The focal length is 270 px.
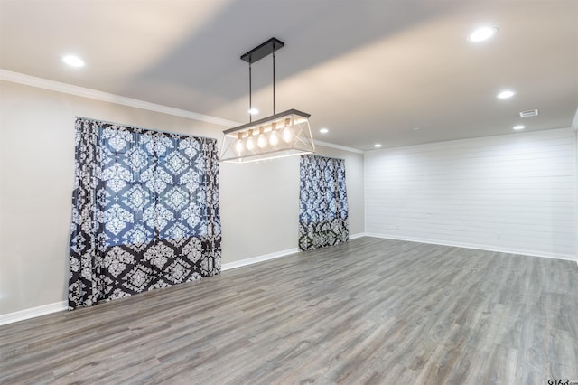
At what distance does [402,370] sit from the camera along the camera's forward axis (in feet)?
7.24

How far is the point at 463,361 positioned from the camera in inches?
90.6

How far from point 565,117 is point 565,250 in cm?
284

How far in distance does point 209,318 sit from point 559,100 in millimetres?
5838

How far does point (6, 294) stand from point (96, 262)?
33.7 inches

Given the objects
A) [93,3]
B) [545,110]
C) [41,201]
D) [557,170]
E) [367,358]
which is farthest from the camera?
[557,170]

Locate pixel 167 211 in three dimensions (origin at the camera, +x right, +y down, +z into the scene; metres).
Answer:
(-1.96, 0.30, 4.28)

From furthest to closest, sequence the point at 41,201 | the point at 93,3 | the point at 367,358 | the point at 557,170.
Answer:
1. the point at 557,170
2. the point at 41,201
3. the point at 367,358
4. the point at 93,3

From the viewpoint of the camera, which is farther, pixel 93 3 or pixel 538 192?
pixel 538 192

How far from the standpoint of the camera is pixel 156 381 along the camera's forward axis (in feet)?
6.85

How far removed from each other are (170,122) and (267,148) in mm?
2530

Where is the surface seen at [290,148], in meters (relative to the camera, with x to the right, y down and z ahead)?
(0.01, -0.39, 2.36)

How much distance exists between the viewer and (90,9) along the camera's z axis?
6.48 feet

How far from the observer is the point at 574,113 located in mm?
4656

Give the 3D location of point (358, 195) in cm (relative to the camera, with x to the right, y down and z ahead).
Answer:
(229, 10, 870)

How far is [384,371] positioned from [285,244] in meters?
4.19

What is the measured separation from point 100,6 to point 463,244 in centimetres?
827

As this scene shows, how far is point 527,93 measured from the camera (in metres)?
3.70

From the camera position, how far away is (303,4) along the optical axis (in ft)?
6.34

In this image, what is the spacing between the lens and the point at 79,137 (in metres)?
3.51

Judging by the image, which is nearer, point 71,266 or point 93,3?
point 93,3

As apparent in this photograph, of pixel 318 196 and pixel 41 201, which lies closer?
pixel 41 201

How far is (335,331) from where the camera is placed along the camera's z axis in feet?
9.26
